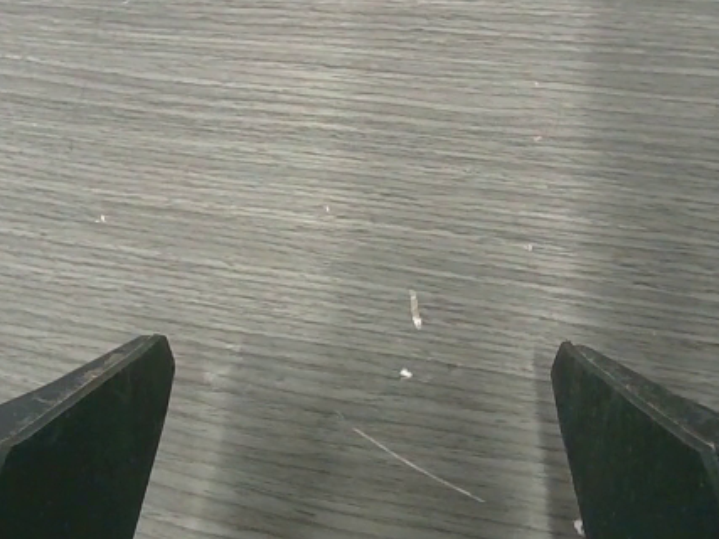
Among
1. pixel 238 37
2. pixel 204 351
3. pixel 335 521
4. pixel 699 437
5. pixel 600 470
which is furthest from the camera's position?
pixel 238 37

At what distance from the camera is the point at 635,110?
7.55 inches

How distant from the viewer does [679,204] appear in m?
0.179

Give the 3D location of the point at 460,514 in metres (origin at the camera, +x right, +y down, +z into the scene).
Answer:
(0.024, 0.059, 0.158)

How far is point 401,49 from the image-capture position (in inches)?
8.31

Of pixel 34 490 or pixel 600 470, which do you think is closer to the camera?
pixel 34 490

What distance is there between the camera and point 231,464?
17.0 cm

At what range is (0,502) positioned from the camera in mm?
82

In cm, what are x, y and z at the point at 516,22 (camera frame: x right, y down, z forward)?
(5.0, -7.8, 20.9)

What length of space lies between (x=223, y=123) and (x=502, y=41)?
3.61 inches

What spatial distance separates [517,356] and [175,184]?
114 millimetres

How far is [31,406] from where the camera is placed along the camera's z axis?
10.2 centimetres

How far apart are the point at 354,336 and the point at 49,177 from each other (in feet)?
0.371

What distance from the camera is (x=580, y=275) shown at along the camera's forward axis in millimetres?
176

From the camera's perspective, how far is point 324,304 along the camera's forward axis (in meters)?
0.183

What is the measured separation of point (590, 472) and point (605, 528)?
0.011 m

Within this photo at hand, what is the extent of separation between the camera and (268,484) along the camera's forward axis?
0.167 meters

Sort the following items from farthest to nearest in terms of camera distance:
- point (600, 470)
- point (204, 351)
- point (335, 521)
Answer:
point (204, 351)
point (335, 521)
point (600, 470)

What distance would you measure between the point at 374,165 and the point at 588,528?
11.5 centimetres

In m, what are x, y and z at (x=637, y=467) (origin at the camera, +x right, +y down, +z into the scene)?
(0.044, 0.032, 0.104)

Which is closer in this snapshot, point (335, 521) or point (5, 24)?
point (335, 521)

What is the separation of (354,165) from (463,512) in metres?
0.102

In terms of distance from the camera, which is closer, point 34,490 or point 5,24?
point 34,490
